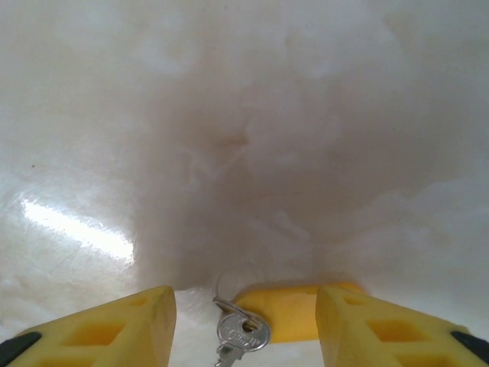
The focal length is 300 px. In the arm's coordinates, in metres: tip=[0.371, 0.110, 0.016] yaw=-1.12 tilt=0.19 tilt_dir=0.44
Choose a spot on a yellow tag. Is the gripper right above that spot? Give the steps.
Yellow tag: at (286, 312)
Spot straight below the gripper: (246, 286)
Gap right in the image ≈ 0.013 m
Gap up in the image ≈ -0.007 m
Image right, in the arm's axes = (cos(yaw), sin(yaw)) = (cos(-1.12), sin(-1.12)) = (0.436, -0.900)
Image up, in the arm's axes = (-sin(yaw), cos(yaw)) = (0.900, 0.436)
Move = gap right × image right + gap up × image up = 0.013 × (0.436, -0.900) + (-0.007) × (0.900, 0.436) = (-0.001, -0.015) m
New position = tip + move = (0.371, 0.110) + (-0.001, -0.015) = (0.370, 0.095) m
Length of the move = √((-0.001)² + (-0.015)²) = 0.015 m
Lined up (within 0.02 m)? 0.015 < 0.02, so yes
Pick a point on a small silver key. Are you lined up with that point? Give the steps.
Small silver key: at (244, 336)
Spot straight below the gripper: (246, 286)
Gap right in the image ≈ -0.001 m
Gap up in the image ≈ -0.020 m
Image right, in the arm's axes = (cos(yaw), sin(yaw)) = (cos(-1.12), sin(-1.12)) = (0.436, -0.900)
Image up, in the arm's axes = (-sin(yaw), cos(yaw)) = (0.900, 0.436)
Move = gap right × image right + gap up × image up = -0.001 × (0.436, -0.900) + (-0.020) × (0.900, 0.436) = (-0.018, -0.008) m
New position = tip + move = (0.371, 0.110) + (-0.018, -0.008) = (0.353, 0.102) m
Length of the move = √((-0.018)² + (-0.008)²) = 0.01970 m
Lined up (within 0.02 m)? 0.01970 < 0.02, so yes
